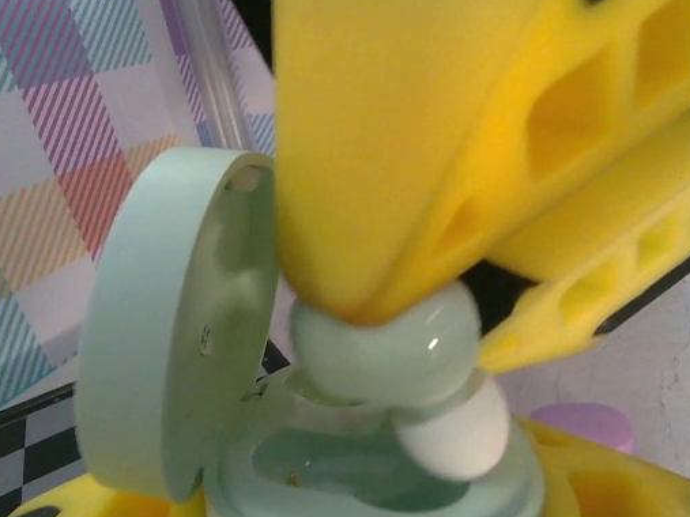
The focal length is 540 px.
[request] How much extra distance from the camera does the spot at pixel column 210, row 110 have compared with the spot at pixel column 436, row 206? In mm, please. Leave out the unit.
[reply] 694
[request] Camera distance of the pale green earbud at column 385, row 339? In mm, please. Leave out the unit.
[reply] 52
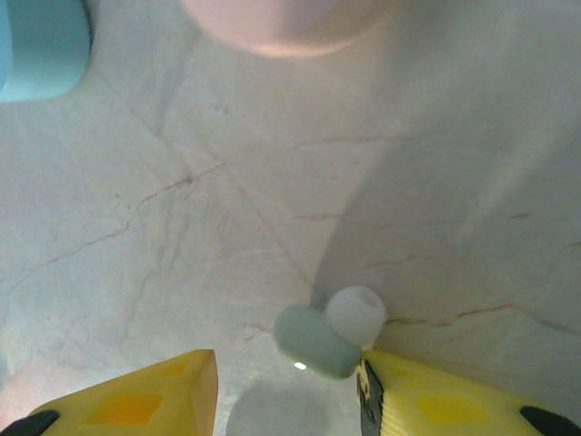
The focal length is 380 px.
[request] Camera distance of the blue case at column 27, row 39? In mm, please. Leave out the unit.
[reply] 96
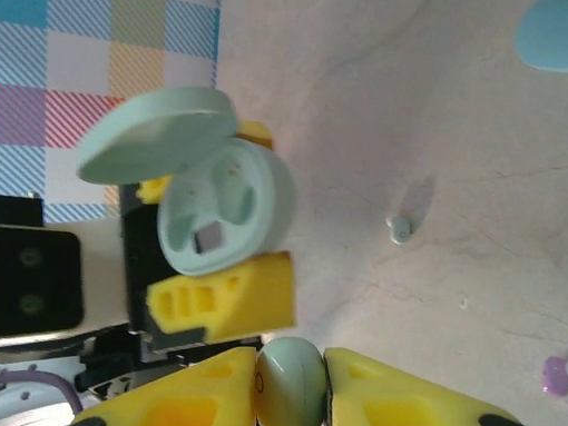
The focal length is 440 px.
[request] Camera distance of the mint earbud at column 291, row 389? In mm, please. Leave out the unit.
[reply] 82
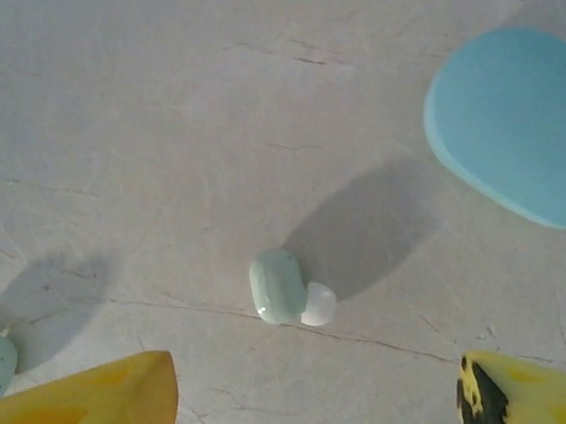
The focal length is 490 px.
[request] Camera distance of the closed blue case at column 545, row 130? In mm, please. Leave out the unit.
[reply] 113
